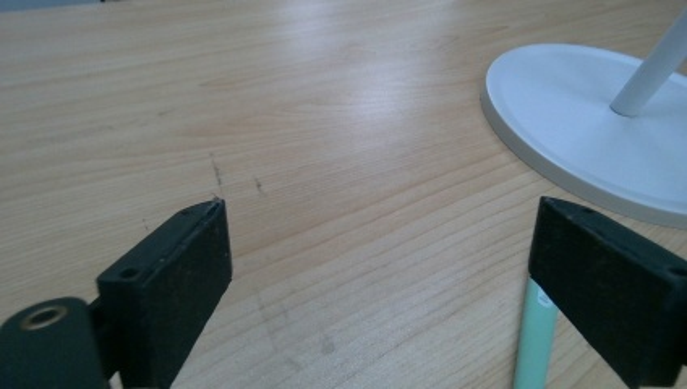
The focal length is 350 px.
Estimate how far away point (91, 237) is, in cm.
17.8
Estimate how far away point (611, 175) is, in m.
0.22
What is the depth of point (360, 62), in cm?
30.8
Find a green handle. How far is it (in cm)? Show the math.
Pixel: (537, 336)
Endpoints: (519, 332), (552, 337)
Size in the image = √((552 − 519)² + (337 − 332)²) = 33 px
True size ≈ 1.4 cm
Depth = focal length × true size ÷ size in the image = 350 × 1.4 ÷ 33 = 14.8 cm
